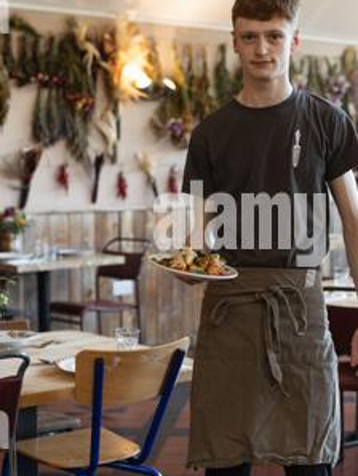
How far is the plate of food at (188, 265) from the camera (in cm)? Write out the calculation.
Edges: (150, 260), (235, 269)
True size ≈ 21.1 cm
Apparent size = √((235 - 150)² + (269 - 260)²) = 85 px
Focal length ≈ 990 px
Depth = focal length × true size / apparent size = 990 × 21.1 / 85 = 245.8 cm
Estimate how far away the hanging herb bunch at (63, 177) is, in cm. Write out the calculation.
Edges: (64, 162), (64, 191)
True size ≈ 21.4 cm
Apparent size = 191 - 162 = 29 px
Depth = focal length × true size / apparent size = 990 × 21.4 / 29 = 730.6 cm
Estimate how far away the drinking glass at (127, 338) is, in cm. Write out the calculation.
Edges: (115, 338), (139, 338)
True size ≈ 8.4 cm
Apparent size = 139 - 115 = 24 px
Depth = focal length × true size / apparent size = 990 × 8.4 / 24 = 346.5 cm
